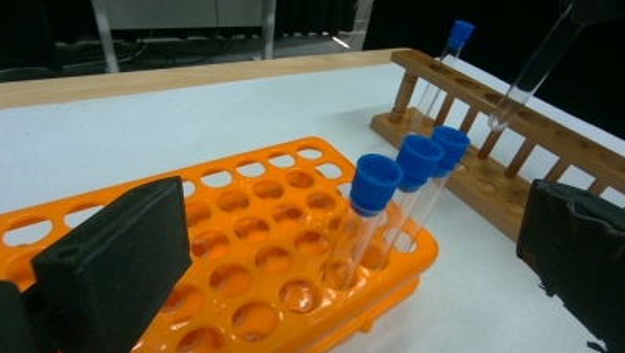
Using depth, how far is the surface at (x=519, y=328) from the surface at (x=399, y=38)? 140.4 centimetres
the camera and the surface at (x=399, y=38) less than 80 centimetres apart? No
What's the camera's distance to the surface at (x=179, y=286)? 14.7 centimetres
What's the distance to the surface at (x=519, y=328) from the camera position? 20.9 centimetres
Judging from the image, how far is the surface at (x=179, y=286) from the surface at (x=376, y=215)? 8.9 centimetres
